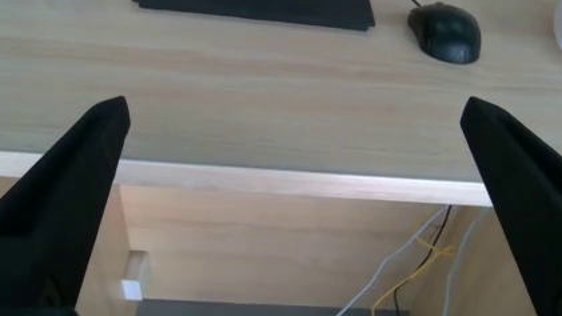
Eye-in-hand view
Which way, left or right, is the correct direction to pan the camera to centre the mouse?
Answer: right
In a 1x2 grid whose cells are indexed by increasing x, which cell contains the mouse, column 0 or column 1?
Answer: column 1
